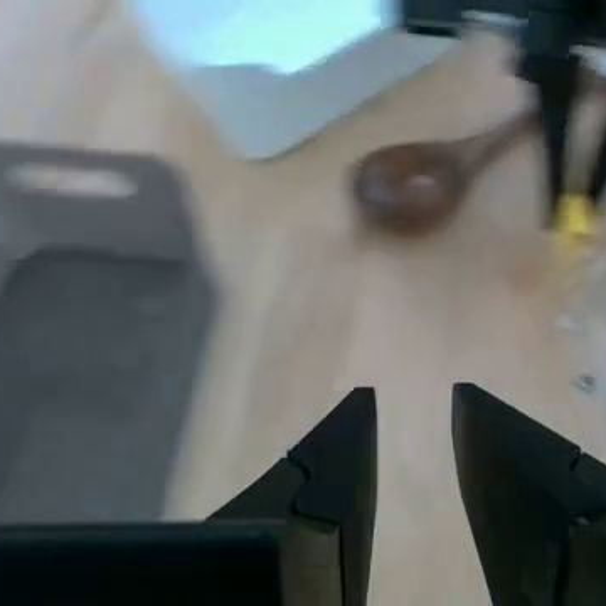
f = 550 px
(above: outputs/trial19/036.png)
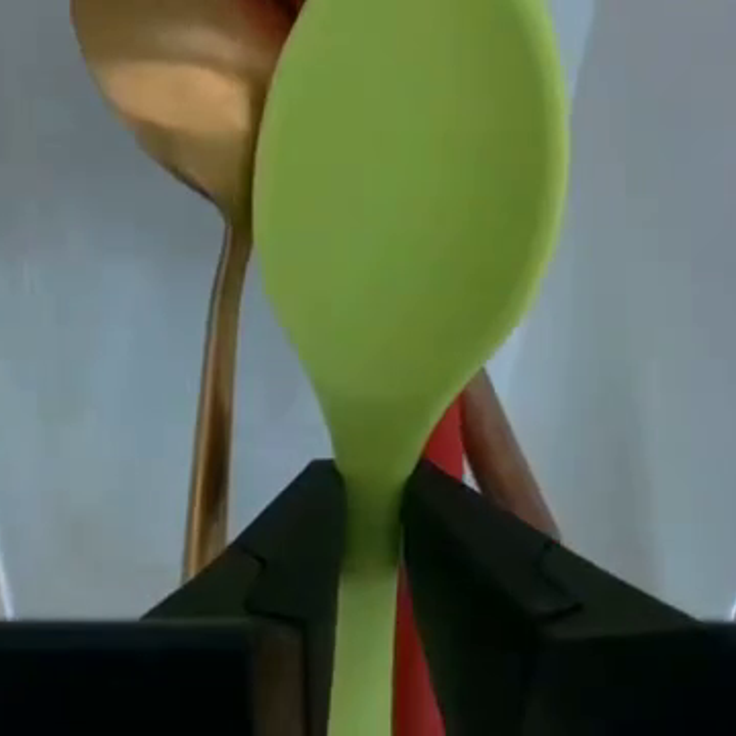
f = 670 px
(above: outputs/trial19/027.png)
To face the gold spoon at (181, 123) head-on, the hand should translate 2.8 cm to the left and 5.6 cm up.
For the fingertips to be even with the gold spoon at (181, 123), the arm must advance 0.6 cm.
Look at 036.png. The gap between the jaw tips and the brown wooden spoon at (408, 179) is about 21.5 cm.
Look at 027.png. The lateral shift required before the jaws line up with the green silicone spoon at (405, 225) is 0.4 cm to the right.
